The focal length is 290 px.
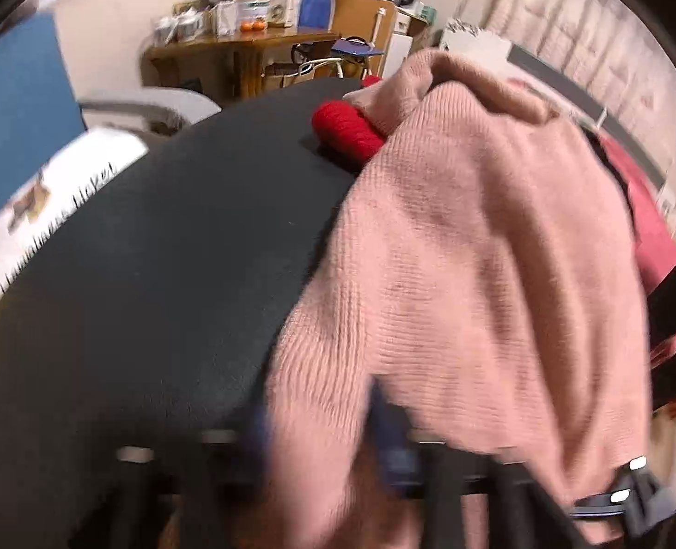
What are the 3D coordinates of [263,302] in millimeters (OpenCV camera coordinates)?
(-40, 15, 149)

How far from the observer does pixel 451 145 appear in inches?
6.52

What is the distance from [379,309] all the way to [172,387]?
111 mm

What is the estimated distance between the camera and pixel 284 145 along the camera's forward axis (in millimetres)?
240

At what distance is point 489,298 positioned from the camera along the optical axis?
6.11 inches

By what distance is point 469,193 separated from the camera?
0.16 m

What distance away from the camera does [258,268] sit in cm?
16.1

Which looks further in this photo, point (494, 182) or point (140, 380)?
point (494, 182)

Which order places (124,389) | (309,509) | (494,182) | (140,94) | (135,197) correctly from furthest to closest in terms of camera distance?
(140,94) > (135,197) > (494,182) > (124,389) > (309,509)

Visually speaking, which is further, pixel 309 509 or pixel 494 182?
pixel 494 182

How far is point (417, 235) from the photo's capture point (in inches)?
6.62

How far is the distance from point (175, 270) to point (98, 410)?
9.5 cm

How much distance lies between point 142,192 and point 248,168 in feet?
0.30

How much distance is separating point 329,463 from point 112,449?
11.0cm

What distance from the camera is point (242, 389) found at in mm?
121

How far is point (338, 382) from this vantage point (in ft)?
0.38

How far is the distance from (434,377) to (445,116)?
0.563 feet

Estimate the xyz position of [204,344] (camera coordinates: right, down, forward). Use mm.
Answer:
(-68, 35, 130)

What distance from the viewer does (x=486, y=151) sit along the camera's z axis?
159 millimetres

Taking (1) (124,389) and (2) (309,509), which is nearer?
(2) (309,509)

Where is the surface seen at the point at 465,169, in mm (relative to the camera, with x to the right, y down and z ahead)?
(81, -69, 161)

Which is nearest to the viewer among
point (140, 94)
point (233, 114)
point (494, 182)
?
point (494, 182)

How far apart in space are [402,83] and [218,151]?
0.17m
